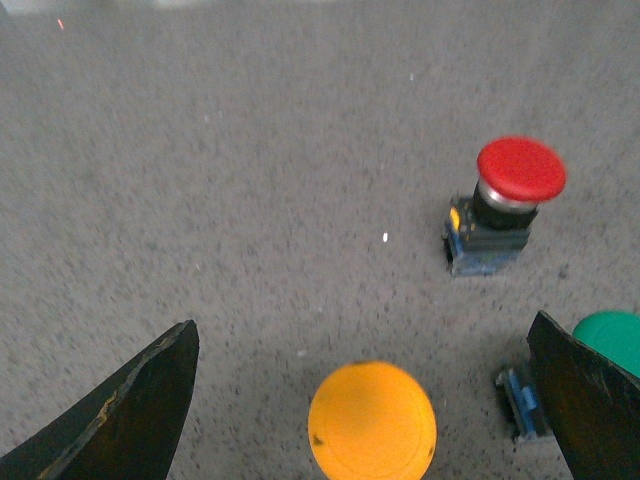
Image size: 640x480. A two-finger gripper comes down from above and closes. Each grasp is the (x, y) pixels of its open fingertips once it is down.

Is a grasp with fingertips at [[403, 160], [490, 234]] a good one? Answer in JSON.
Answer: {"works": false, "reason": "finger_hits_object"}

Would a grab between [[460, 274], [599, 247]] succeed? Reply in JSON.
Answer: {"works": false, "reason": "slips"}

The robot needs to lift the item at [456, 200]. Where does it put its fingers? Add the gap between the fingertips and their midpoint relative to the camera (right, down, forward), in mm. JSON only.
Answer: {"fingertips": [[442, 208], [556, 209]], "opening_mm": 57, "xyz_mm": [89, -18, 197]}

